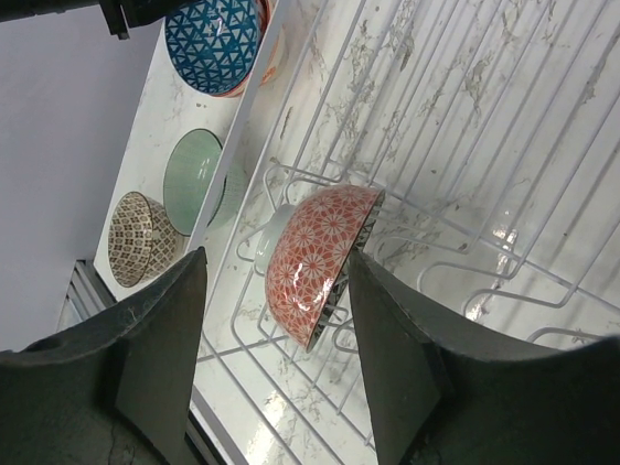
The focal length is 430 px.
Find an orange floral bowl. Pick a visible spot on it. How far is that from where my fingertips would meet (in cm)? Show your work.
Where the fingertips would meet: pixel (277, 261), depth ≈ 14.9 cm
Orange floral bowl: pixel (332, 223), depth ≈ 24.1 cm
Forward = object depth - fingertip depth = 24.1 - 14.9 = 9.2 cm
Right of the fingertips ≈ 3.0 cm
Down from the fingertips ≈ -0.9 cm
Distance = √(forward² + right² + down²) = √(9.2² + 3.0² + (-0.9)²) = 9.7 cm
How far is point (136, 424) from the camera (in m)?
0.077
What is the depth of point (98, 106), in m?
0.714
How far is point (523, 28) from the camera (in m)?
0.288
